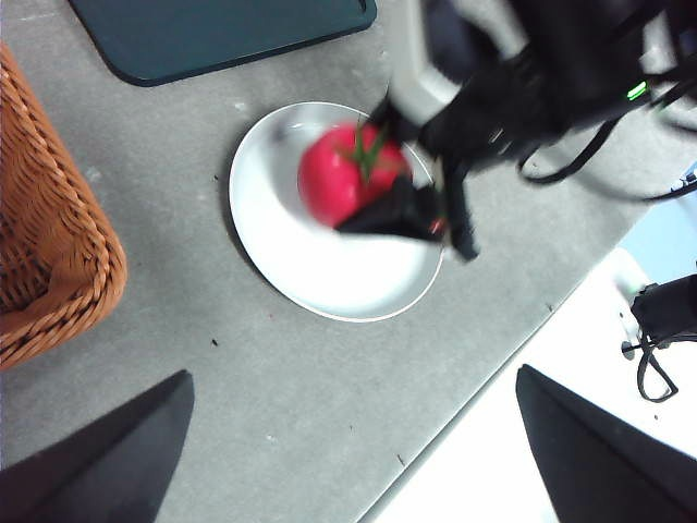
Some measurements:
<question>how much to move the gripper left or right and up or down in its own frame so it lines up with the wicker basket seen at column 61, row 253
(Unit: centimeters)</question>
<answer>Move 16.5 centimeters to the left and 2.1 centimeters down.</answer>
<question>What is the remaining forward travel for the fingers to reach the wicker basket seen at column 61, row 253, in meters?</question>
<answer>The wicker basket seen at column 61, row 253 is 0.156 meters ahead.</answer>
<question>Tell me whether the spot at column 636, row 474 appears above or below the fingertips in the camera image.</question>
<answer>The spot at column 636, row 474 appears below the fingertips in the camera image.</answer>
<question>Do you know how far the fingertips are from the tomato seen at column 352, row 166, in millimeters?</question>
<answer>229 millimeters, roughly.</answer>
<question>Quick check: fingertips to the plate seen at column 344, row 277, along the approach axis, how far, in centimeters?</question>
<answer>The plate seen at column 344, row 277: 25.6 centimeters.</answer>
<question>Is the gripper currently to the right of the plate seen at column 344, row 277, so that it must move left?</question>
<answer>Yes</answer>
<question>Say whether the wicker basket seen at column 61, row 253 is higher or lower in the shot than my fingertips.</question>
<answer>In the shot, the wicker basket seen at column 61, row 253 appears higher than the fingertips.</answer>
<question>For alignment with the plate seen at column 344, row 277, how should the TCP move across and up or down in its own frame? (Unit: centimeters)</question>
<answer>In the gripper frame, pointing the fingers straight at the plate seen at column 344, row 277 calls for a shift of 1.1 centimeters to the left and 7.7 centimeters down.</answer>
